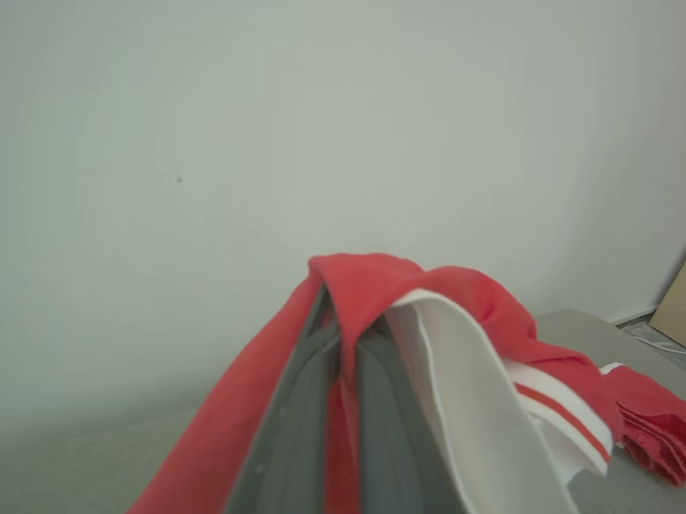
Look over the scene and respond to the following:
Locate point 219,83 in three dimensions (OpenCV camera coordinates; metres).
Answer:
(-0.138, -0.194, 0.380)

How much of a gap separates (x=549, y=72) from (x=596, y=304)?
2.226 ft

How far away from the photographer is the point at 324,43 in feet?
1.33

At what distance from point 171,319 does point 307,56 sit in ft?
1.27

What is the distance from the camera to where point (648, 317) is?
113.1 cm

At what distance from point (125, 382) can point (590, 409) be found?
0.56m

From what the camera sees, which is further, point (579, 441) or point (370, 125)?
point (370, 125)

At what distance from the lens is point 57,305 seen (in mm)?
413

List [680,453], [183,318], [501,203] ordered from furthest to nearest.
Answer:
[501,203]
[183,318]
[680,453]

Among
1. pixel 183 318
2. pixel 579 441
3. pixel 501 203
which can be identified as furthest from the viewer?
pixel 501 203

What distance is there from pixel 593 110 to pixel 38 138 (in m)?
0.83

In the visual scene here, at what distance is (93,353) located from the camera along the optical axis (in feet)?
1.50

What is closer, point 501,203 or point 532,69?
point 532,69

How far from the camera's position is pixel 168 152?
1.278 ft

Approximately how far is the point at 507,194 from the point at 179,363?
2.024 feet

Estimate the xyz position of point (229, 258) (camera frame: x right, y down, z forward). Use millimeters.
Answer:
(-154, 1, 473)

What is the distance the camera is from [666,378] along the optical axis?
20.58 inches

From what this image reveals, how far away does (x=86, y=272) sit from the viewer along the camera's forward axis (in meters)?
0.41

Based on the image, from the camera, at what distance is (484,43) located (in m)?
0.48

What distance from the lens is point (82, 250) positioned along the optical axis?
398 mm

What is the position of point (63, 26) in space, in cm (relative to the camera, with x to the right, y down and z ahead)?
(-26.5, -21.9, 30.7)

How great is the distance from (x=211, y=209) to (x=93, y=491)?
310mm

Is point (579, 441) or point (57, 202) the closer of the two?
point (579, 441)
